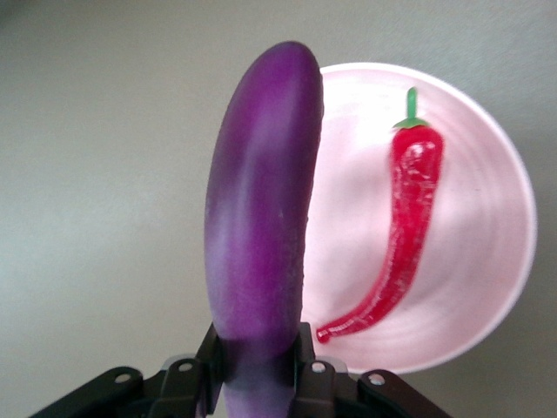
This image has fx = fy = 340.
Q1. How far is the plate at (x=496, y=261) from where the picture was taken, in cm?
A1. 19.5 cm

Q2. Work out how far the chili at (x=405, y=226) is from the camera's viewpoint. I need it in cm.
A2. 20.1 cm

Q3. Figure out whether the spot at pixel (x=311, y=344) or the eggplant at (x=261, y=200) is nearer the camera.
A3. the eggplant at (x=261, y=200)

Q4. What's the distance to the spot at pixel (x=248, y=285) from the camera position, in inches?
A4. 4.4 in

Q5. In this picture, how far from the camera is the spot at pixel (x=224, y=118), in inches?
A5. 4.3 in

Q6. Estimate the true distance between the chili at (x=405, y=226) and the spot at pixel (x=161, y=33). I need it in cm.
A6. 22.3 cm

